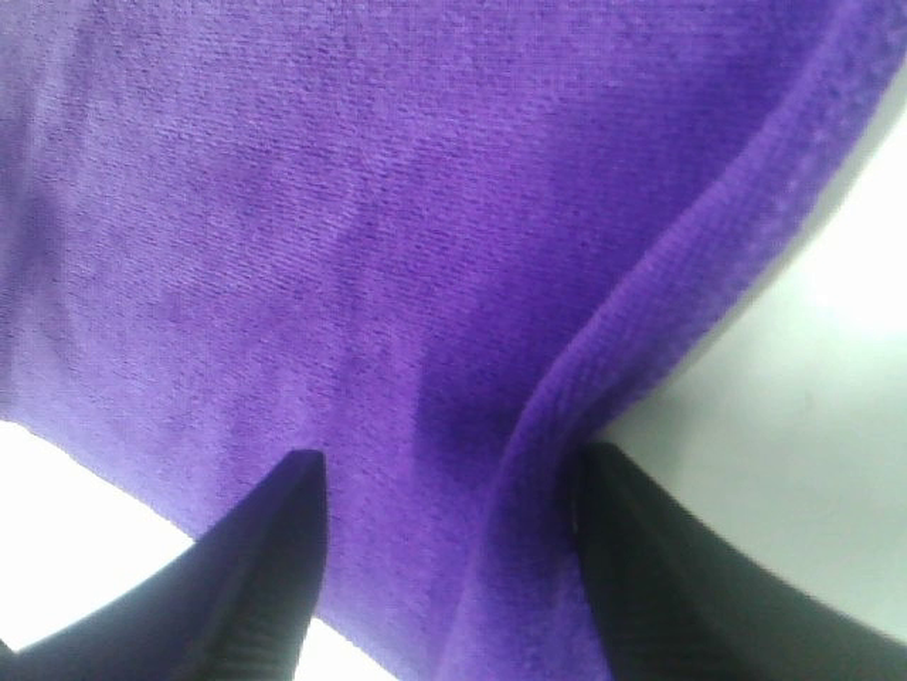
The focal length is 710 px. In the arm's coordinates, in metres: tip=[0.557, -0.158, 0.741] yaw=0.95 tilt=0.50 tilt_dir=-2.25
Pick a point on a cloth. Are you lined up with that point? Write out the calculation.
Cloth: pixel (404, 240)
Spot straight below the gripper: (490, 461)
Offset right in the image ≈ -0.022 m
Offset up in the image ≈ 0.039 m
Image right, in the arm's axes = (cos(yaw), sin(yaw)) = (cos(0.95), sin(0.95)) = (0.582, 0.813)
Image up, in the arm's axes = (-sin(yaw), cos(yaw)) = (-0.813, 0.582)
Move = offset right × image right + offset up × image up = -0.022 × (0.582, 0.813) + 0.039 × (-0.813, 0.582) = (-0.045, 0.005) m
New position = tip + move = (0.557, -0.158) + (-0.045, 0.005) = (0.512, -0.153) m
Distance to move = √((-0.045)² + 0.005²) = 0.045 m
Lined up (within 0.02 m)? 0.045 ≥ 0.02, so no
